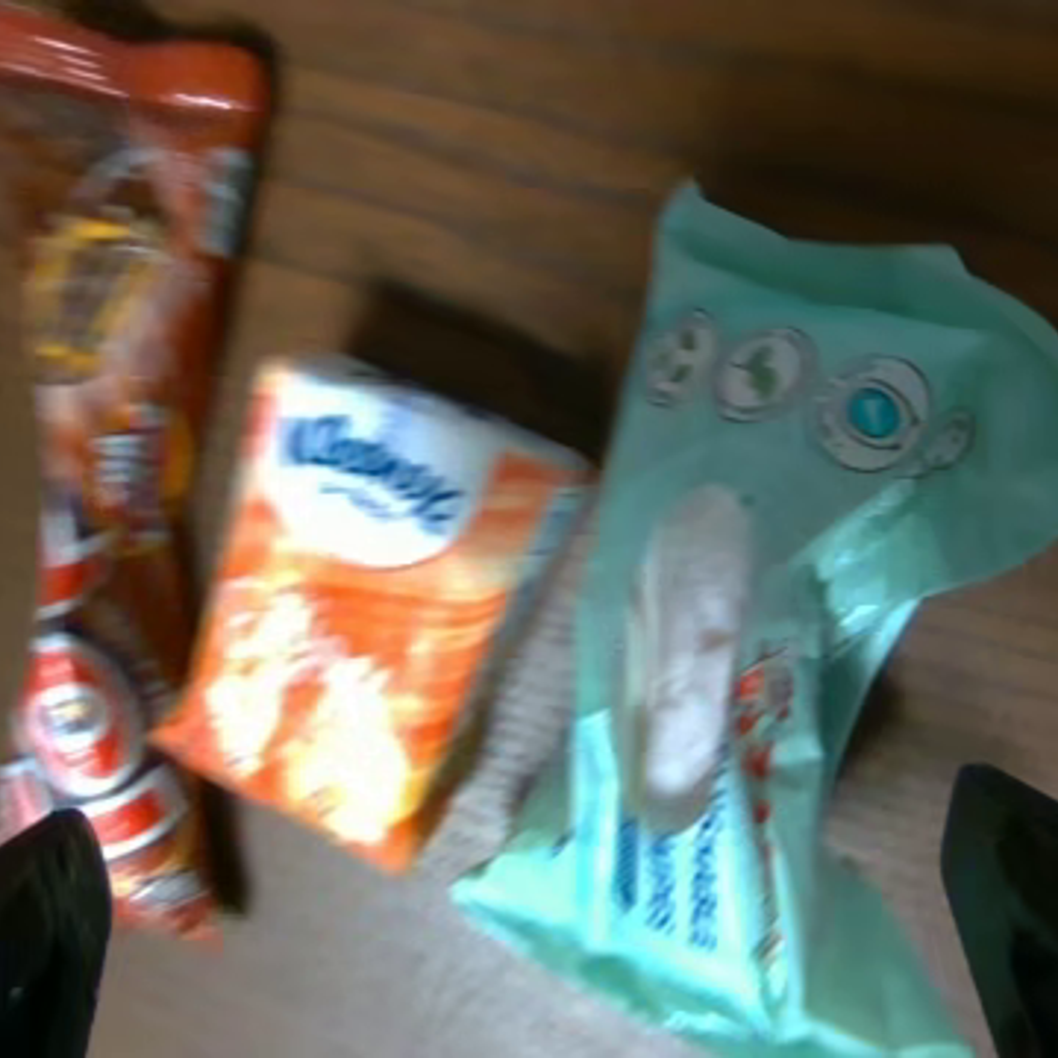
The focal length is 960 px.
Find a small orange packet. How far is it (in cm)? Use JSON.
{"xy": [404, 512], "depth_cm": 14.4}
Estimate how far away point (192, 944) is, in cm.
20.6
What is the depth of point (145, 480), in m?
0.174
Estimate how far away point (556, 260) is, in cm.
16.3
